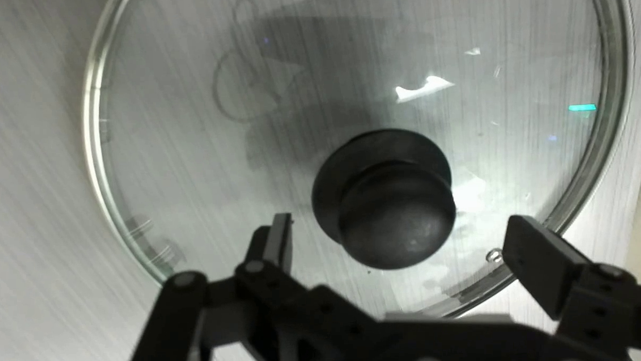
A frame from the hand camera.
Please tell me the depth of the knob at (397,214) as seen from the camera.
~15.6 cm.
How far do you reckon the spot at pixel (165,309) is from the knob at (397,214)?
~9.3 cm.
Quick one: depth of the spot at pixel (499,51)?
~18.6 cm.
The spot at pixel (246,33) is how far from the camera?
~17.1 cm.
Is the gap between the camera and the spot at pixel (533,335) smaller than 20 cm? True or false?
True.
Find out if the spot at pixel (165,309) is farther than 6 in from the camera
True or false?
False.
